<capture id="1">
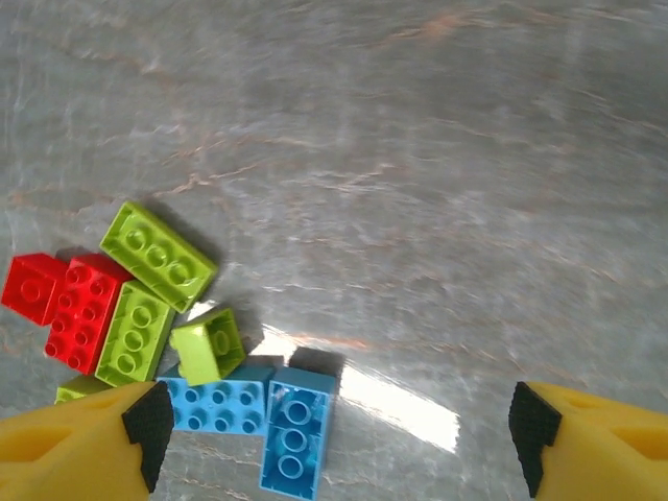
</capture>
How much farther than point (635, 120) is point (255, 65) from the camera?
roughly 0.030m
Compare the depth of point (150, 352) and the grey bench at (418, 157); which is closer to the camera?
the grey bench at (418, 157)
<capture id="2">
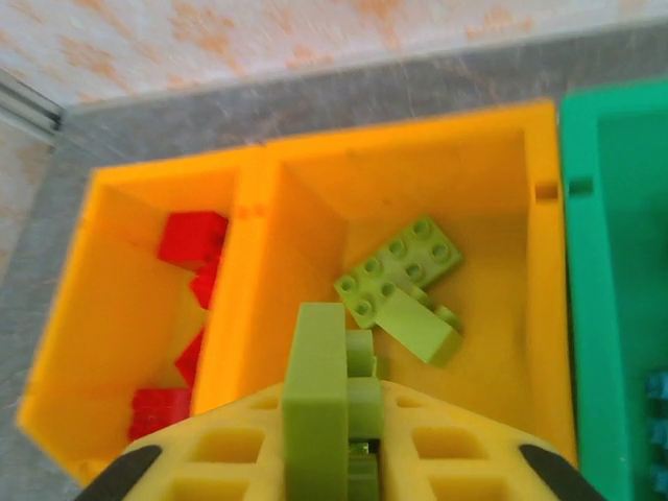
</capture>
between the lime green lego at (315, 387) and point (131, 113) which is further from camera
point (131, 113)
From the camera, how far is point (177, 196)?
roughly 0.235m
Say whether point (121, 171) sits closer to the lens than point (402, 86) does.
yes
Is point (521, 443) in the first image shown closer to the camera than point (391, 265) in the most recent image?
yes
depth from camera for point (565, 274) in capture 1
roughly 0.201m
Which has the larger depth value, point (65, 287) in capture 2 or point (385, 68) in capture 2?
point (385, 68) in capture 2
